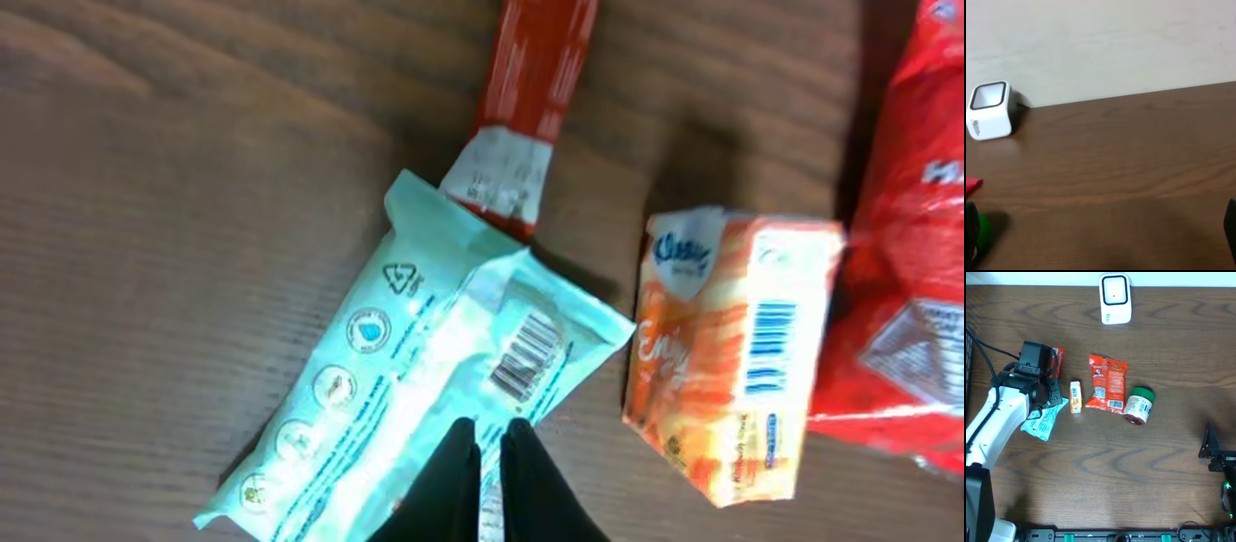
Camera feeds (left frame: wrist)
Query: Along the hand's own axes, what displacement gets it to the crinkled red bag @ [912, 257]? I need it in cm.
Result: 12 right, 1 up, 6 forward
Query: Figure out the three-component gripper-frame offset to the boxy orange tissue pack @ [736, 350]. I need it in cm.
Result: 6 right, 0 up, 3 forward
